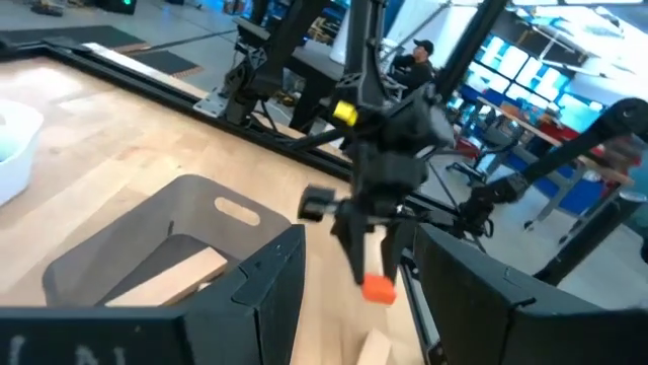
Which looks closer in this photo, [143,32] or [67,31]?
[67,31]

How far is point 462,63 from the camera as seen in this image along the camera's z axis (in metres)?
0.614

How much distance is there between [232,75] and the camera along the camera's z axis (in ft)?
2.208

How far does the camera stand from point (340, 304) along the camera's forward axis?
41.1cm

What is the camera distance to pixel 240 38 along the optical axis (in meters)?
1.105

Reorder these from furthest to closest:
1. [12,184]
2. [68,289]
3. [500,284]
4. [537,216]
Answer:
[537,216], [12,184], [68,289], [500,284]

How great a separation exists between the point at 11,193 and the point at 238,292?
1.311 ft

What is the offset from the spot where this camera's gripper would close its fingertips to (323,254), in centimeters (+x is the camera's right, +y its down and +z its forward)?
(-1.5, 8.2, 37.2)

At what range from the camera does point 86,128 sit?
48.3 cm

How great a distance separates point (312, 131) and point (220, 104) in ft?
1.206

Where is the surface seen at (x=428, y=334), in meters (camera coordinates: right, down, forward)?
(0.136, 0.197, 0.434)

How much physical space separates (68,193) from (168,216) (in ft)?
0.401

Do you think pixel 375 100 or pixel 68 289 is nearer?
pixel 68 289

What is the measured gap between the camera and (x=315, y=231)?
1.709 feet

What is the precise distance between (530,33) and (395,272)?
17.933 ft

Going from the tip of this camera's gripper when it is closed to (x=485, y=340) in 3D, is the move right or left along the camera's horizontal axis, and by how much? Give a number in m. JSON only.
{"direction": "right", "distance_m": 0.022}

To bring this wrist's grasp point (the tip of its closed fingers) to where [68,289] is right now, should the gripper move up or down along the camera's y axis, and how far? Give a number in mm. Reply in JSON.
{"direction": "down", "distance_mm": 58}

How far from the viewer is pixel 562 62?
448.9 cm

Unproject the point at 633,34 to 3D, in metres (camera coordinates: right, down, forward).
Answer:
(3.852, -1.889, 4.088)

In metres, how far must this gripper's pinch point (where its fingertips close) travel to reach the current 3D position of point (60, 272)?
0.235

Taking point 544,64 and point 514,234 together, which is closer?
point 514,234

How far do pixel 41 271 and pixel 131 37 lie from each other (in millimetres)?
3782

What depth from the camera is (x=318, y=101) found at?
97.9cm

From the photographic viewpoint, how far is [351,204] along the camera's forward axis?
14.94 inches

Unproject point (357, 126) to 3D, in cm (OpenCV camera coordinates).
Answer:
(4.1, -7.8, 43.2)

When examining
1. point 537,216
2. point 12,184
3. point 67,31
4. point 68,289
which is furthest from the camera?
point 537,216

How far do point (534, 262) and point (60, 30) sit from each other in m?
4.584
